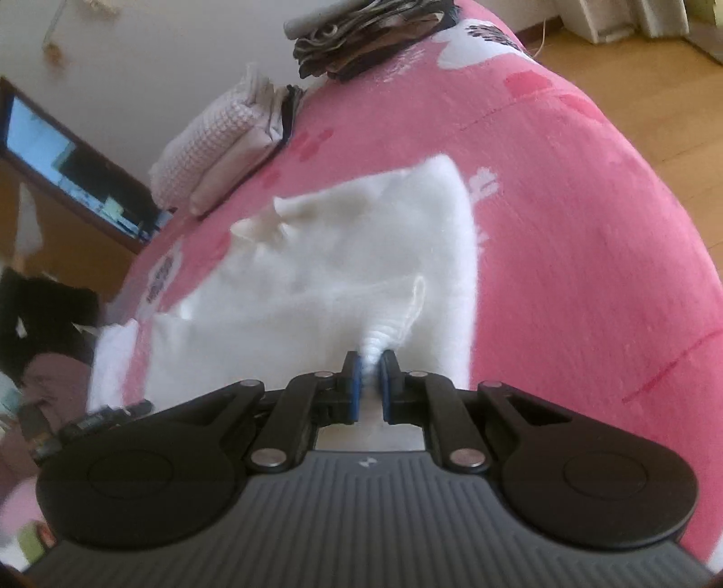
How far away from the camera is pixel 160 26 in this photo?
0.98m

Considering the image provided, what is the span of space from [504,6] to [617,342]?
1507 millimetres

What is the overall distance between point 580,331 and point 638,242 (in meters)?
0.06

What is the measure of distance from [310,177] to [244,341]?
237mm

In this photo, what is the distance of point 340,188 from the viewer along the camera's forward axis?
292 millimetres

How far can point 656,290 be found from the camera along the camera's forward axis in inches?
4.66

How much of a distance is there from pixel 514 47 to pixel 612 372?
36.8cm

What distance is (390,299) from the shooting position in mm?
166

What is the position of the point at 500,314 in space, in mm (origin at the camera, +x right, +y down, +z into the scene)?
(72, 18, 171)

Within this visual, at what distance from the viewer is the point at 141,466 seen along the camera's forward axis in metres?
0.05

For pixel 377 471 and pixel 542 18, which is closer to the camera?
pixel 377 471

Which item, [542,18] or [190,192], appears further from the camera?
[542,18]

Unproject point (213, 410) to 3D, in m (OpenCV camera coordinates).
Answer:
(-0.037, 0.032, 0.073)

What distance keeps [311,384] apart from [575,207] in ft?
0.56

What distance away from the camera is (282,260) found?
325mm

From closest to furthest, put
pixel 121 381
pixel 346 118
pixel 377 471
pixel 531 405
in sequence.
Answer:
pixel 377 471
pixel 531 405
pixel 346 118
pixel 121 381

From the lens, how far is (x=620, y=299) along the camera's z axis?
0.427 ft

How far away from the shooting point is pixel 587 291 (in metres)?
0.14

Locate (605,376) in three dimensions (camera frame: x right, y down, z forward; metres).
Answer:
(0.109, 0.044, 0.121)

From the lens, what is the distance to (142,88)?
1231mm

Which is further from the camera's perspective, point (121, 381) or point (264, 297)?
point (121, 381)

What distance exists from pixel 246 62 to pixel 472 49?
1309 mm

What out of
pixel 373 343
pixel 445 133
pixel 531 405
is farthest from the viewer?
pixel 445 133
